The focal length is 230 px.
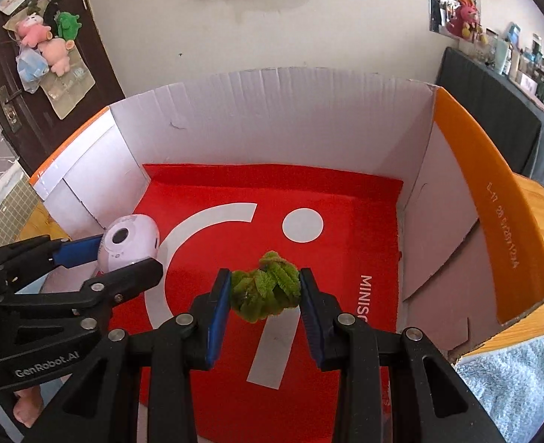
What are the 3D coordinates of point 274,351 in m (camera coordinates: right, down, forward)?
(0.002, 0.079, 0.126)

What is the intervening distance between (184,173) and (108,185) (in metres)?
0.082

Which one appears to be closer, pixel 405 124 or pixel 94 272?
pixel 405 124

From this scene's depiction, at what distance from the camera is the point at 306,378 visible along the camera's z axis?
0.366 ft

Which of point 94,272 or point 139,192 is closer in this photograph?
point 94,272

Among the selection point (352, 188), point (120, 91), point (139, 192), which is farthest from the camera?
point (120, 91)

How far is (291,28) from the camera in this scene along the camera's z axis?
752 mm

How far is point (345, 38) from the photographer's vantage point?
28.98 inches

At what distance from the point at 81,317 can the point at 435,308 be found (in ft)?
0.548

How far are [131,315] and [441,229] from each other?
220 millimetres

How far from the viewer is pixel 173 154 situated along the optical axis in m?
0.204

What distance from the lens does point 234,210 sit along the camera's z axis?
200mm

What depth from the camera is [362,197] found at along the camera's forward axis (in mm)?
181

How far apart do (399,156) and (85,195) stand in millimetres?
264

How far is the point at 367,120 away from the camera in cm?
13.2

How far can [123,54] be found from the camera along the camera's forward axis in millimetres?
888

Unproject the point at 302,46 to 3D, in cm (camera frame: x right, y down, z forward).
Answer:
(14.6, -78.6, 81.9)

